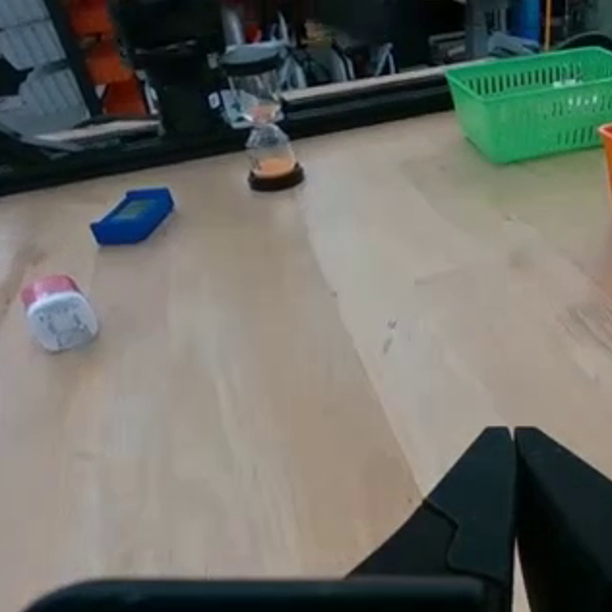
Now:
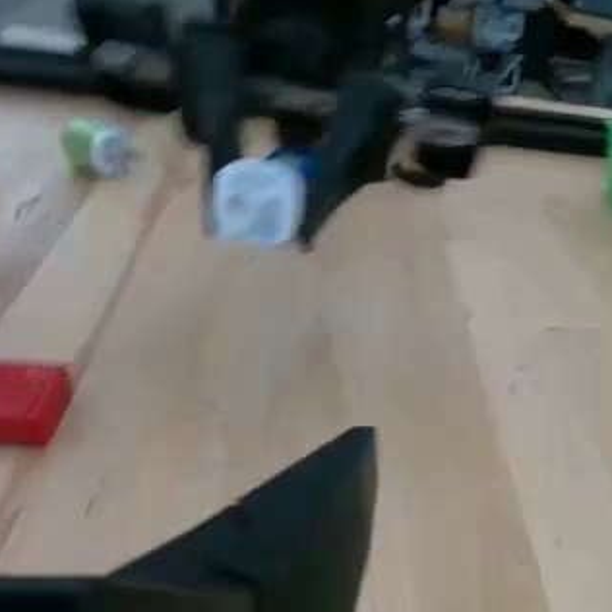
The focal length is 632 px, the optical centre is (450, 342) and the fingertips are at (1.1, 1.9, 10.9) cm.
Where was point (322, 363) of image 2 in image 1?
[192, 378]
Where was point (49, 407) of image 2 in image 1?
out of view
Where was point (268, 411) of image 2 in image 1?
[143, 443]
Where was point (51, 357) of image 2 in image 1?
out of view
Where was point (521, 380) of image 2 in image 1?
[396, 336]
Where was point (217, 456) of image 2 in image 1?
[94, 501]
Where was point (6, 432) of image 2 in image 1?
out of view
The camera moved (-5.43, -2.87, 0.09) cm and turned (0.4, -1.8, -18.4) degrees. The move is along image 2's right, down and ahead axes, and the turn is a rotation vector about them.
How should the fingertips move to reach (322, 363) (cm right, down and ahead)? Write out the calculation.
Match in image 1: (192, 378)
Lens distortion: small
Corrected for the turn = (192, 378) rotated by (-0.4, 1.8, 18.4) degrees = (216, 303)
Parallax in x = 216 - 322 = -106 px
Pixels from centre = 216 - 450 = -234 px
Depth = (focal length * move right - pixels from centre * move ahead) / parallax = (632 * (-5.43) - (-234) * 0.09) / (-106) = (-3431.76 - (-21.06)) / (-106) = -3410.7 / (-106) = 32.2 cm
Right of the camera = (x - centre x) * depth / focal length = (322 - 450) * 32.2 / 632 = -6.5 cm
Down from the camera = (y - centre y) * depth / focal length = (363 - 342) * 32.2 / 632 = 1.1 cm
From the fingertips = (right, down, depth) - fingertips = (-6.5, 1.1, 32.2) - (1.1, 1.9, 10.9) = (-7.6, -0.8, 21.3) cm
Between the fingers? no
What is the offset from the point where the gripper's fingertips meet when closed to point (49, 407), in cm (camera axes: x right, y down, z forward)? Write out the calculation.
Match in image 1: out of view, so can't triangulate
Depth ~ 24.8 cm
Right of the camera ~ -15.9 cm
Down from the camera ~ 2.6 cm
From the fingertips = (right, down, depth) - fingertips = (-15.9, 2.6, 24.8) - (1.1, 1.9, 10.9) = (-17.0, 0.7, 13.9) cm
Between the fingers? no
